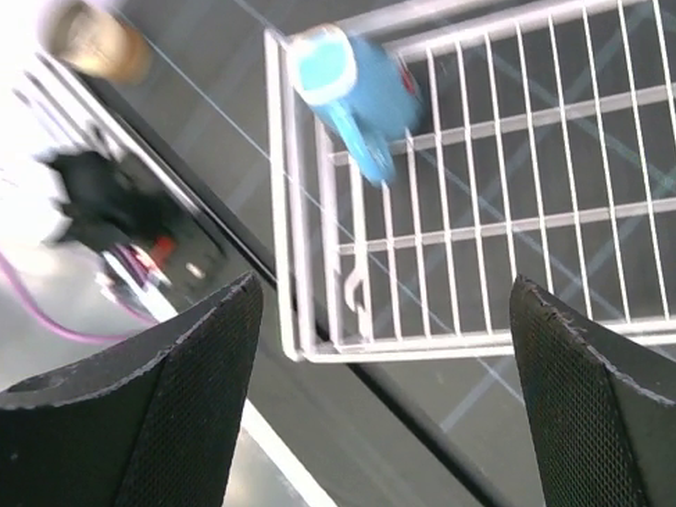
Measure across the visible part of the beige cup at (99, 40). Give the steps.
Real size ≈ 7.2 cm
Edges: (82, 72), (112, 16)
Size in the image = √((112 - 82)² + (72 - 16)²) = 64 px
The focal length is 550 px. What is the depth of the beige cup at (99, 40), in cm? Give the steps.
Depth = focal length · real size / size in the image = 550 · 7.2 / 64 = 61.9 cm
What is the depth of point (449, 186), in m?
0.506
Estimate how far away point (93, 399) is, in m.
0.066
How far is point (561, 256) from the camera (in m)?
0.465
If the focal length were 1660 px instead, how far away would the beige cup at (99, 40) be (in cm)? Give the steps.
Depth = focal length · real size / size in the image = 1660 · 7.2 / 64 = 186.8 cm
